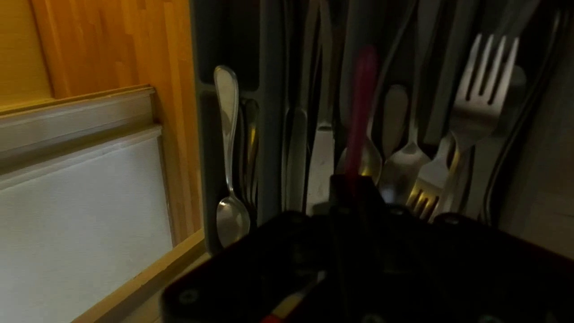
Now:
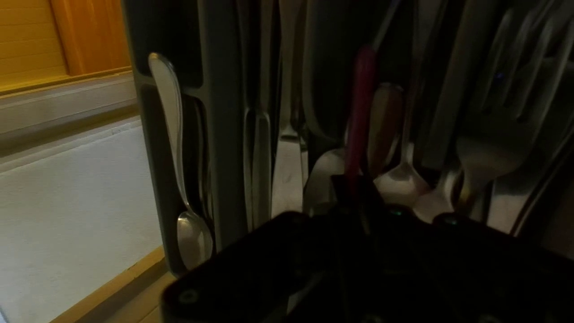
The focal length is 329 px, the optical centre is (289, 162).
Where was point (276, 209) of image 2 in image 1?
[311, 189]
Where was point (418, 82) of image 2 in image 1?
[419, 83]
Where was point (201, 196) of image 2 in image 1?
[241, 184]
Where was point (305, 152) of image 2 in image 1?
[334, 141]
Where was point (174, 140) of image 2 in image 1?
[227, 134]
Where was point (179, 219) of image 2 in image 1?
[221, 203]
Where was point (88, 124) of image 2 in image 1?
[79, 145]
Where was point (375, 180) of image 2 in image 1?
[391, 156]
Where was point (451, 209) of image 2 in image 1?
[446, 171]
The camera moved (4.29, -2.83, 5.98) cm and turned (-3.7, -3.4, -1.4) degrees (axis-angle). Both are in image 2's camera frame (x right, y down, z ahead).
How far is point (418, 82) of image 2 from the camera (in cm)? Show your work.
In image 1: (419, 83)
Lens distortion: small
Without the rotation = (419, 83) rotated by (3.7, 3.4, 1.4) degrees = (447, 61)
Parallax in x = 447 - 418 = 29 px
Pixels from centre = 447 - 289 = 158 px
Depth = (focal length * move right - pixels from centre * move ahead) / parallax = (329 * 4.29 - 158 * 5.98) / 29 = (1411.41 - 944.84) / 29 = 466.57 / 29 = 16.1 cm
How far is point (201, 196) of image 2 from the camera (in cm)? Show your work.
In image 1: (241, 184)
Lens distortion: small
Without the rotation = (241, 184) rotated by (3.7, 3.4, 1.4) degrees = (261, 162)
Parallax in x = 261 - 201 = 60 px
Pixels from centre = 261 - 289 = -28 px
Depth = (focal length * move right - pixels from centre * move ahead) / parallax = (329 * 4.29 - (-28) * 5.98) / 60 = (1411.41 - (-167.44)) / 60 = 1578.85 / 60 = 26.3 cm
